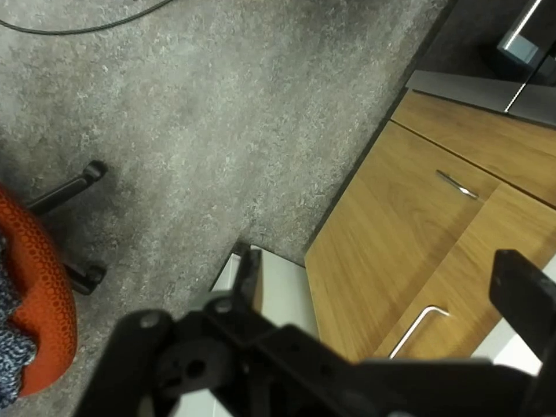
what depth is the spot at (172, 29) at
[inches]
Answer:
Depth: 44.5 in.
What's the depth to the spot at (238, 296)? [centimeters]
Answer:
Approximately 12.3 cm.
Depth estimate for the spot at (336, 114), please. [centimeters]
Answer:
Depth: 121.0 cm.
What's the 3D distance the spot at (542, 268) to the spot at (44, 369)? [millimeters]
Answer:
Close to 962 mm.
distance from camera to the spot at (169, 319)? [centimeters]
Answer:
11.1 cm or so.
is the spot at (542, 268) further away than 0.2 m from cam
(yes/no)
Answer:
yes
